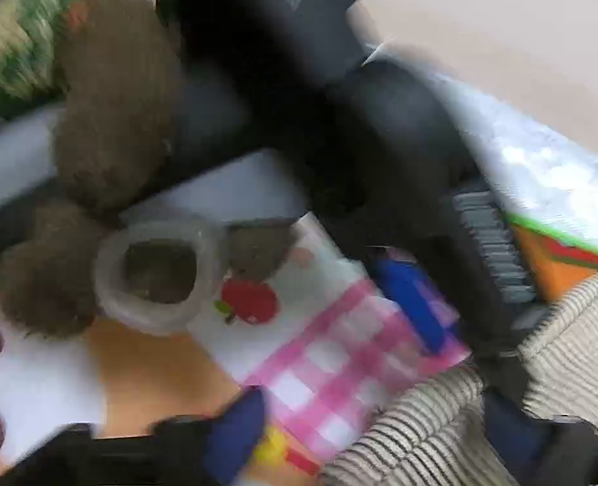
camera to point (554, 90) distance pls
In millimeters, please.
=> 1061 millimeters.
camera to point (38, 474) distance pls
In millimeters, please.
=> 70 millimeters.
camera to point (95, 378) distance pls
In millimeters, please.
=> 173 millimeters.
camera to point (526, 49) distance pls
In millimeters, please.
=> 1195 millimeters.
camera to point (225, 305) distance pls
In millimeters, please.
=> 214 millimeters.
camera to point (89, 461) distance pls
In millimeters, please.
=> 76 millimeters.
